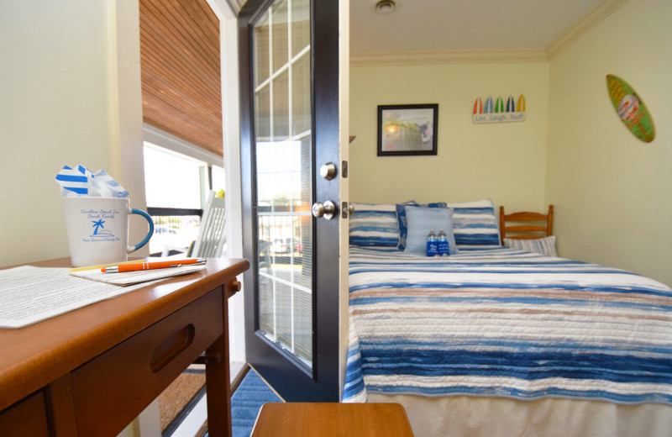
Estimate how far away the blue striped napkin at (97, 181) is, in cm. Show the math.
Edges: (57, 185), (122, 186)
Physical size parallel to the image plane: about 11.3 cm
Size in pixels = sqrt((122 - 57)^2 + (186 - 185)^2) = 65 px
Focal length: about 280 px
Distance = focal length * physical size / size in pixels = 280 * 11.3 / 65 = 48.7 cm
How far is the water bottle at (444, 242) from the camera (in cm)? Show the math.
Edges: (442, 229), (444, 256)
Physical size parallel to the image plane: about 17.2 cm
Size in pixels = sqrt((444 - 442)^2 + (256 - 229)^2) = 27 px
Distance = focal length * physical size / size in pixels = 280 * 17.2 / 27 = 178.4 cm
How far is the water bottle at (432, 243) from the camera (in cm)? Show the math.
Edges: (432, 230), (432, 256)
Physical size parallel to the image plane: about 16.9 cm
Size in pixels = 256 - 230 = 26 px
Distance = focal length * physical size / size in pixels = 280 * 16.9 / 26 = 182.0 cm
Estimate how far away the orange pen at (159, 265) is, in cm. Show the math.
Edges: (100, 270), (206, 260)
Physical size parallel to the image plane: about 17.9 cm
Size in pixels = sqrt((206 - 100)^2 + (270 - 260)^2) = 106 px
Distance = focal length * physical size / size in pixels = 280 * 17.9 / 106 = 47.3 cm
